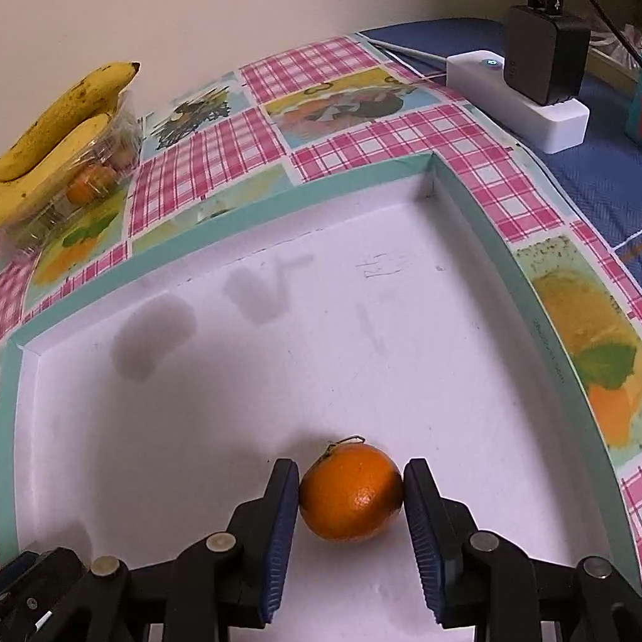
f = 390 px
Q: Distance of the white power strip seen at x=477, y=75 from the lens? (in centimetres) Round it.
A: Looks like 21 centimetres.
